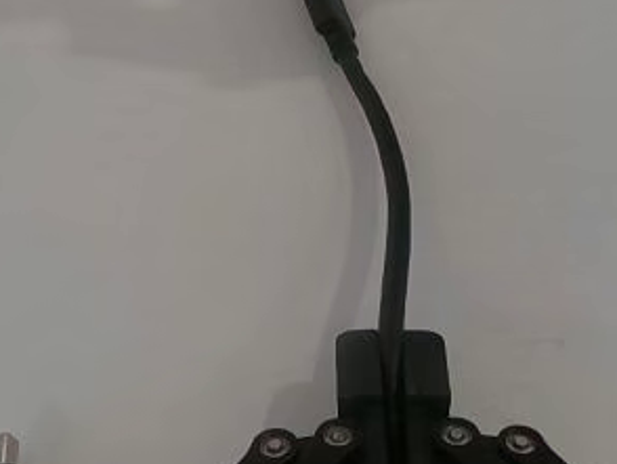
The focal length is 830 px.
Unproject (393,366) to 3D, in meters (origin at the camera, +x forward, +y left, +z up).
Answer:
(0.160, -0.017, -0.026)

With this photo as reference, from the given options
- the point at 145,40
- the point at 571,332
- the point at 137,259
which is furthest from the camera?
the point at 145,40

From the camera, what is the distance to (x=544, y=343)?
0.18 metres

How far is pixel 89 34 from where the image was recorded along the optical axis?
0.26m

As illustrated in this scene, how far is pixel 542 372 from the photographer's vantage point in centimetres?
17.7

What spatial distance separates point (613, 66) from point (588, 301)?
0.07 metres

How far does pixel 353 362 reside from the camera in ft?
0.53

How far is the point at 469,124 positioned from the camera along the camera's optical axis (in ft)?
0.70

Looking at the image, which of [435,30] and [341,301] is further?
[435,30]

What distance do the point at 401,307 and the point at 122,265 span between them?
7.9 centimetres

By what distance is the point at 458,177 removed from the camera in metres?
0.21

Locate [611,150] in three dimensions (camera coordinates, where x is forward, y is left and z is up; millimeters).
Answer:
(201, -75, 20)

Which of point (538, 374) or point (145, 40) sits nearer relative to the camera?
point (538, 374)

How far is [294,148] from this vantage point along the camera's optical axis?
22.5 centimetres

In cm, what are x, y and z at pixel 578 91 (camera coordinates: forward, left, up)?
(21.3, -7.0, 3.6)

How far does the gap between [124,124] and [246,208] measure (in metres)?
0.05

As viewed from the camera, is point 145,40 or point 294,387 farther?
point 145,40

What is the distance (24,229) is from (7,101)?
0.05m

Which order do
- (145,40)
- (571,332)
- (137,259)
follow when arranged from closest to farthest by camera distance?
(571,332) < (137,259) < (145,40)

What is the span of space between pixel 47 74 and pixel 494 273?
15.0 cm

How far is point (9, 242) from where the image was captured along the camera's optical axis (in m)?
0.23

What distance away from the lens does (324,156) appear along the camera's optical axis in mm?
221

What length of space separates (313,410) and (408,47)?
106 mm
